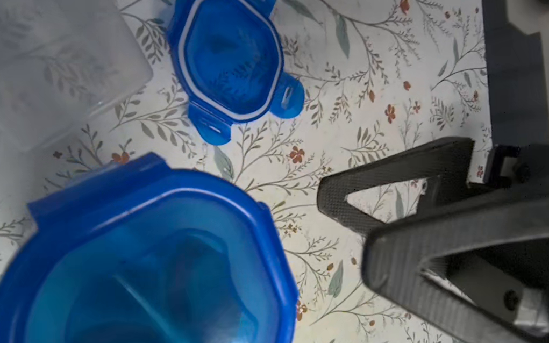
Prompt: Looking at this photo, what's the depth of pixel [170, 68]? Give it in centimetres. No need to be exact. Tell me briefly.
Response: Around 25 centimetres.

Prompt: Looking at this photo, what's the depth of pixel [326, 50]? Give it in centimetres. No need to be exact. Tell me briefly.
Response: Around 33 centimetres.

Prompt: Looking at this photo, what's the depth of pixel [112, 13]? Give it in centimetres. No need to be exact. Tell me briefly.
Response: Around 23 centimetres.

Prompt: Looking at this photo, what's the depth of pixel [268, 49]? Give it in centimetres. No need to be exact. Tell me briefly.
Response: Around 29 centimetres.

